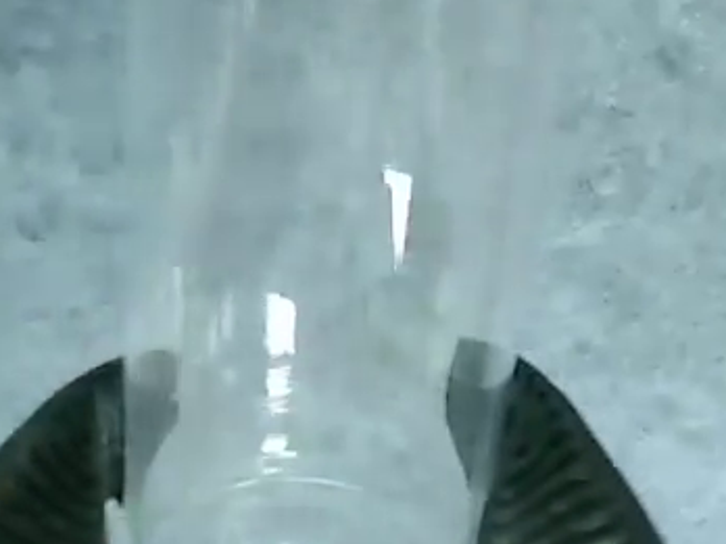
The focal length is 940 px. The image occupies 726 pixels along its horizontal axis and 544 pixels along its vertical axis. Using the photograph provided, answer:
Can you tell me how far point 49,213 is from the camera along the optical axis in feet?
0.552

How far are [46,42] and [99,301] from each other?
4.8 centimetres

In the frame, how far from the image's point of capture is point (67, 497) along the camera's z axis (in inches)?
3.74

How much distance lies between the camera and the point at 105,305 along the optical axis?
0.576 ft

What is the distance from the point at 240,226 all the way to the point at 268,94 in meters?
0.022

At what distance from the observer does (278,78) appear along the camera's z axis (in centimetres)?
14.8

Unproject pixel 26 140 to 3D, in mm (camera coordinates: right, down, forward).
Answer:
(-59, -23, 163)

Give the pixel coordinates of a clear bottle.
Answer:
[313,117]

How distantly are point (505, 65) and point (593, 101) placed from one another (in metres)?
0.023

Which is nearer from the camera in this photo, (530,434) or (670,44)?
(530,434)

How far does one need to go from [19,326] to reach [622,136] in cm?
11.7

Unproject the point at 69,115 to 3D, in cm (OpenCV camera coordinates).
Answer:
(-5.1, -2.7, 16.2)

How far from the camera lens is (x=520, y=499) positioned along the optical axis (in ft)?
0.329

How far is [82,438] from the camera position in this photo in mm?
103

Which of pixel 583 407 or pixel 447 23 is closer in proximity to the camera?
pixel 447 23

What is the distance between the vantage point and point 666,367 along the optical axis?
192 millimetres

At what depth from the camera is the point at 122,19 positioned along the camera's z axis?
157 millimetres
